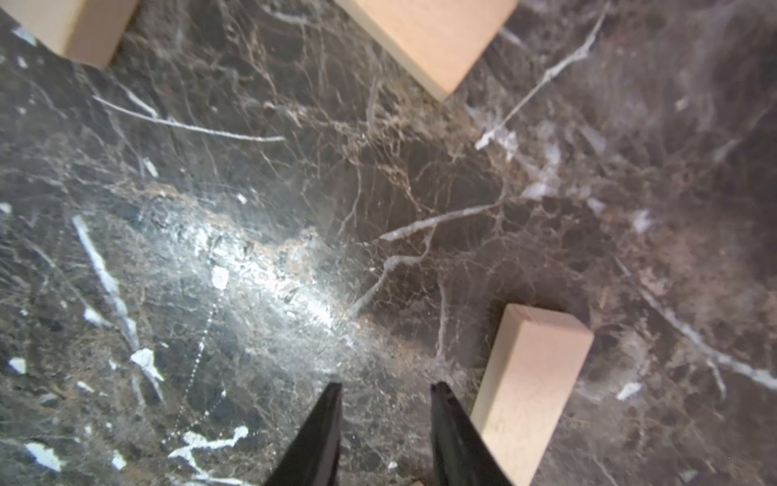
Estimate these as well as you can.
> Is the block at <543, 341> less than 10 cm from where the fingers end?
yes
